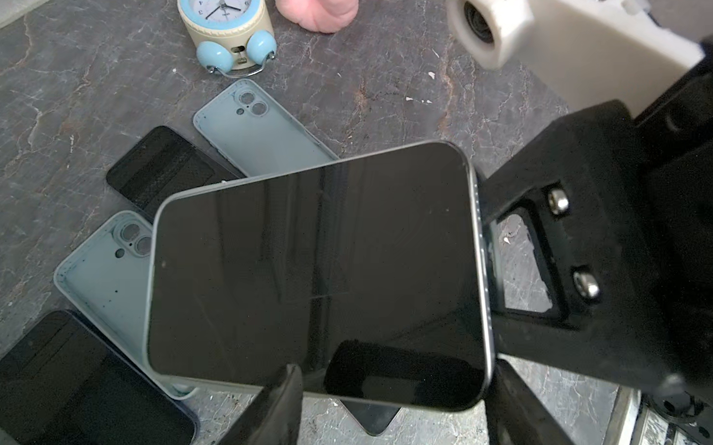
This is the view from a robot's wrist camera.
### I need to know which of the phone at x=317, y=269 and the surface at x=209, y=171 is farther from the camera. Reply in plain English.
The surface at x=209, y=171, by depth.

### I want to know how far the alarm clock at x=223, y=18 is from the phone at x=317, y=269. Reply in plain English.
The distance is about 32.5 centimeters.

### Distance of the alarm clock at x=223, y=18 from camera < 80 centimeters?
yep

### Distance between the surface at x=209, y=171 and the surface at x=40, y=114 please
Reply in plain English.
Around 17.1 centimeters.

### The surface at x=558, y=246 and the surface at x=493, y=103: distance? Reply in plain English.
Straight line: 34.2 centimeters.

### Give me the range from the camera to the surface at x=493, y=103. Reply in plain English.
37.4 centimeters or so.

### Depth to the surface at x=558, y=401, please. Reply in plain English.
That's 28.5 centimeters.

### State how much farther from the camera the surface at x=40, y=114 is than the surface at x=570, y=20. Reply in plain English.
The surface at x=40, y=114 sits 25.8 centimeters further back.

